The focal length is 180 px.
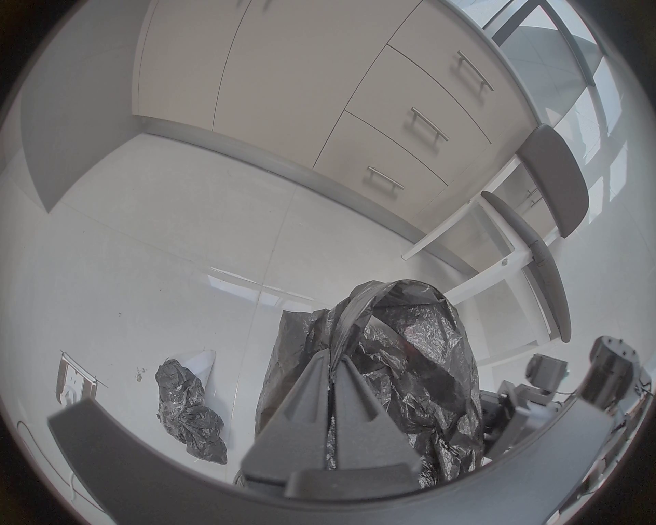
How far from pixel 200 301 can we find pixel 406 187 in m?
0.706

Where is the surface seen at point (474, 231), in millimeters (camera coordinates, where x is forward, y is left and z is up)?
(693, -709, 150)

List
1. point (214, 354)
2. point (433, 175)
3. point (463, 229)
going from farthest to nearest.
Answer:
point (463, 229) → point (433, 175) → point (214, 354)

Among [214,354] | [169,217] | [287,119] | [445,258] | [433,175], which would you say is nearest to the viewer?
[214,354]

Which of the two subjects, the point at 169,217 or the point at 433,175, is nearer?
the point at 169,217

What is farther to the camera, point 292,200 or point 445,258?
point 445,258

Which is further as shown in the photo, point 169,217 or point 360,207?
point 360,207

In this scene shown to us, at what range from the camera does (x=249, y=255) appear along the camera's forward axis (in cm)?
42.1

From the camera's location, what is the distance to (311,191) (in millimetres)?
683

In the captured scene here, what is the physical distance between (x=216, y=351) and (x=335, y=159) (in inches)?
24.16

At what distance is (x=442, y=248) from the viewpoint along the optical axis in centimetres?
86.6

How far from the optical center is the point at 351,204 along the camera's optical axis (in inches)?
28.95

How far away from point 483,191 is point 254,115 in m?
0.746

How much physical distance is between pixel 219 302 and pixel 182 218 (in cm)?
25.5

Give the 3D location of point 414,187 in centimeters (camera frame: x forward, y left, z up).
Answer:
(57.5, -31.9, 27.5)

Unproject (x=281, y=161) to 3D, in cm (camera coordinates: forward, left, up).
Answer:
(57.9, 17.0, 37.1)

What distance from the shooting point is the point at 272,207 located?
1.775ft

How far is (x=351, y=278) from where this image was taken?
1.781 feet

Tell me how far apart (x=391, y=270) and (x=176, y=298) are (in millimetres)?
675

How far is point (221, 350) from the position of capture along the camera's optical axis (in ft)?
0.947

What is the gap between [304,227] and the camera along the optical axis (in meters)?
0.561

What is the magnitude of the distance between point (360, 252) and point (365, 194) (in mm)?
219

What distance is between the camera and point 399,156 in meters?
0.493
